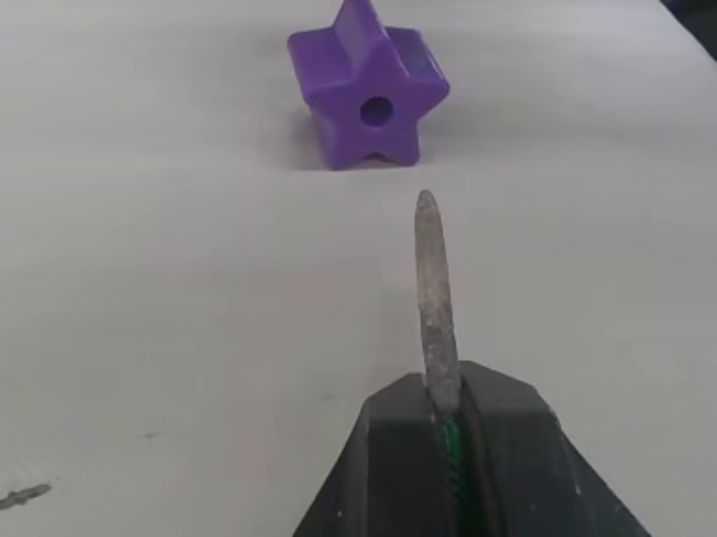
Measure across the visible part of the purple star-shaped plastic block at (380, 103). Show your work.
Actual size: about 4.2 cm
Endpoints: (343, 4), (403, 164)
Apparent size = sqrt((403 - 343)^2 + (164 - 4)^2) = 171 px
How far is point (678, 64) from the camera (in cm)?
23.0
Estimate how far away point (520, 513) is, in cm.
6.5
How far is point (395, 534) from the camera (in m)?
0.063
